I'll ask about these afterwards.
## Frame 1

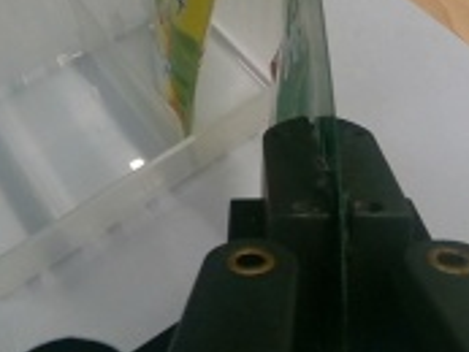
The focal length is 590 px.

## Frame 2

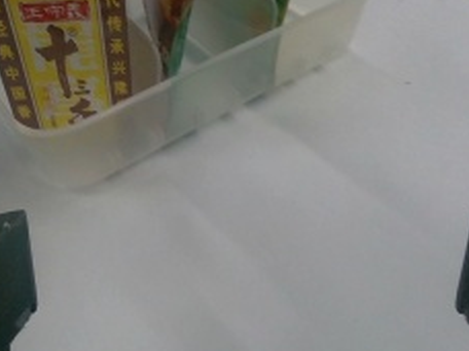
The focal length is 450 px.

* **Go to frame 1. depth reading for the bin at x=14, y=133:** 14.6 inches
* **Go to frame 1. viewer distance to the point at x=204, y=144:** 12.8 inches
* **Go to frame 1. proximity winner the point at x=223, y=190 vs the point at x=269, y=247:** The point at x=269, y=247
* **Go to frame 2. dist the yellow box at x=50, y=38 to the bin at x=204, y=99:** 3.2 inches
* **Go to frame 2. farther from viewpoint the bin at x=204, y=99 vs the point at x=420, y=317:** The bin at x=204, y=99
